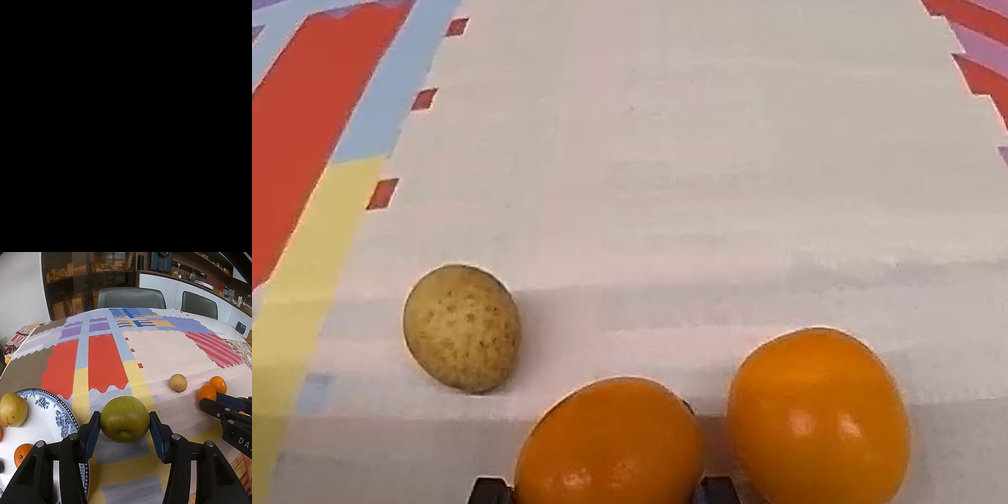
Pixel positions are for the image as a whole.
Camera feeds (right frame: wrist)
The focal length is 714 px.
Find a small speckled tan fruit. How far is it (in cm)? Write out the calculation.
Pixel: (466, 328)
Edges: (462, 264), (462, 391)
Span in pixels = 391 − 264 = 127 px
Real span ≈ 2.7 cm
Depth = focal length × real span / span in pixels = 714 × 2.7 / 127 = 15.2 cm
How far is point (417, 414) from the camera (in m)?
0.16
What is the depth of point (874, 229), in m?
0.17
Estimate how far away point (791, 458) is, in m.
0.11
